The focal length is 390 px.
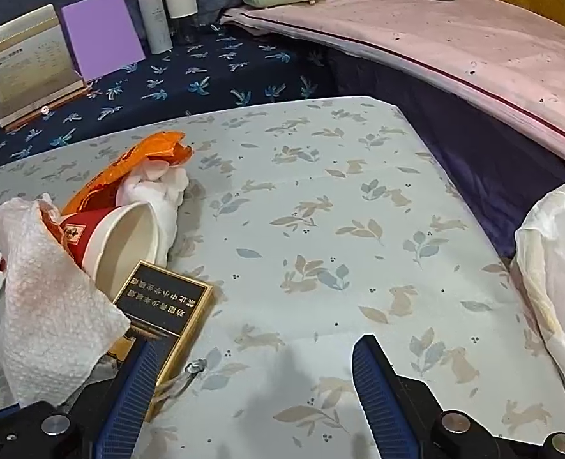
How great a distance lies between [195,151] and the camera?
40.7 centimetres

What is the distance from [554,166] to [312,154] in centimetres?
36.8

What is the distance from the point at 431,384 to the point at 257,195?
0.686 ft

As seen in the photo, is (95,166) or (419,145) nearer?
(419,145)

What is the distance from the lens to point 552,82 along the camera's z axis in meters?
0.424

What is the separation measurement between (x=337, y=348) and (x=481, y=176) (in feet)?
1.850

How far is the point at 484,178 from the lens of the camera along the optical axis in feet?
2.100

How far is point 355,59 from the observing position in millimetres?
772

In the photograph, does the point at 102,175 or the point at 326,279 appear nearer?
the point at 326,279

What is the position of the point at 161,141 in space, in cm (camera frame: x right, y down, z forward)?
(-8.6, -6.4, 27.3)

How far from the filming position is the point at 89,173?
41.6cm

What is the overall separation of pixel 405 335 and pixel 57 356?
0.192 m

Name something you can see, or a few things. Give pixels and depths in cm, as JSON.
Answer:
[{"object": "dark box", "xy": [162, 306], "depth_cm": 23.1}, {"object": "standing card", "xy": [29, 64], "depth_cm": 74.4}, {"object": "cup", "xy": [118, 247], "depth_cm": 24.0}]

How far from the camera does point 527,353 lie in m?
0.192

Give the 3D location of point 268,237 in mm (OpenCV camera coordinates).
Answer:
(-10, 6, 296)

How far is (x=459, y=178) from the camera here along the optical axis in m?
0.698

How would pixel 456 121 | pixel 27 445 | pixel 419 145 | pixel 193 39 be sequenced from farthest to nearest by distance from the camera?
pixel 193 39 > pixel 456 121 > pixel 419 145 > pixel 27 445

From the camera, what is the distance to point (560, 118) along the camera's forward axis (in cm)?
34.1
